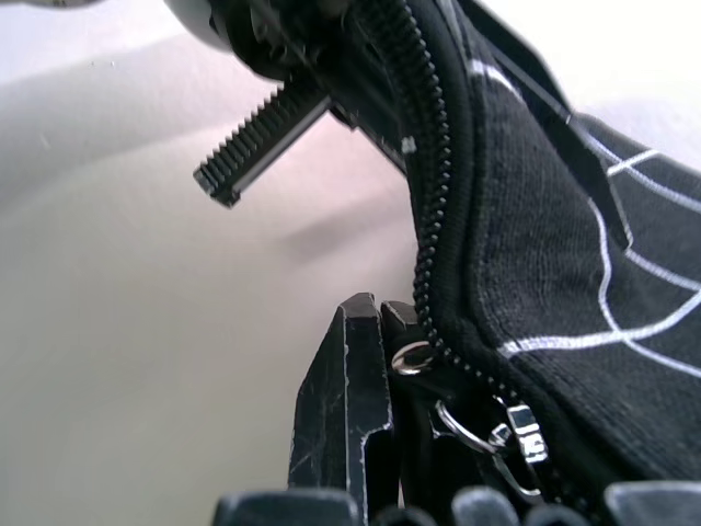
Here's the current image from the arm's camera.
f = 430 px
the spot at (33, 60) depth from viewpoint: 231mm
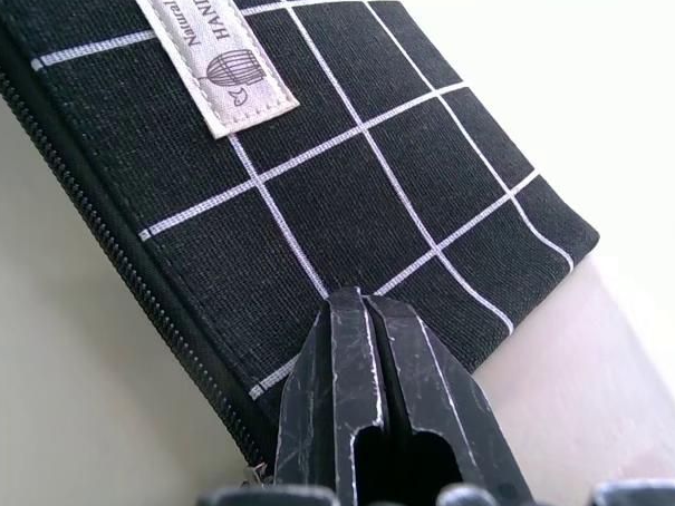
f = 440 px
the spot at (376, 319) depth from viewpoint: 79mm
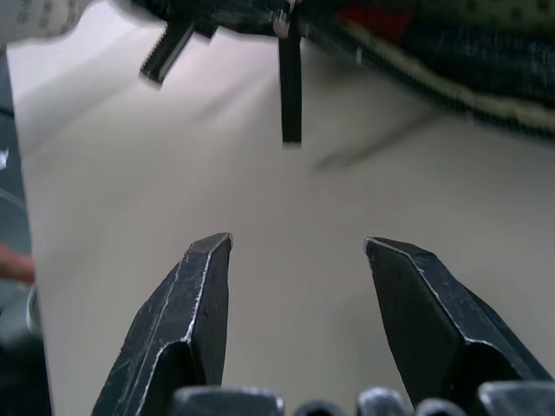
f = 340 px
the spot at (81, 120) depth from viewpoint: 277mm
